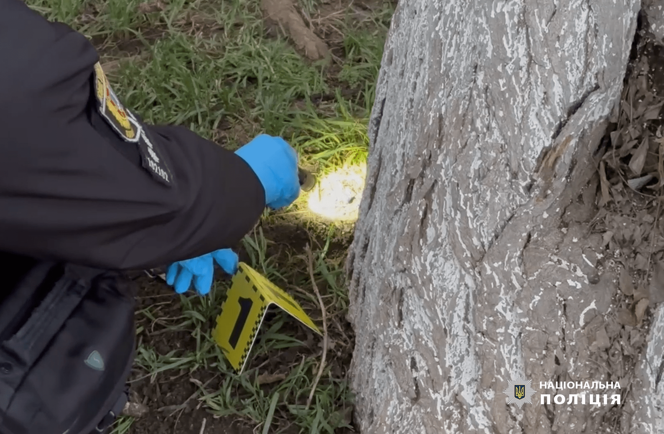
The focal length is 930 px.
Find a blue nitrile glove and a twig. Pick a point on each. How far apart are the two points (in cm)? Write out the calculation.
Blue nitrile glove: at (273, 168), depth ≈ 127.8 cm
Twig: at (324, 326), depth ≈ 132.3 cm
Gap across the image ≈ 23.2 cm
Depth gap = 132.3 - 127.8 = 4.5 cm
Distance = √(gap across the image² + depth gap²) = √(23.2² + 4.5²) = 23.6 cm
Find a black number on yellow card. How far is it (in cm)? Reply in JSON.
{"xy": [240, 320], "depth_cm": 130.3}
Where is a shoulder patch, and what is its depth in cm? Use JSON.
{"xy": [129, 127], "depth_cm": 97.1}
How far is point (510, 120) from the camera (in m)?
0.934
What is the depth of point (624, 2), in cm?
89.5
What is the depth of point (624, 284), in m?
0.966
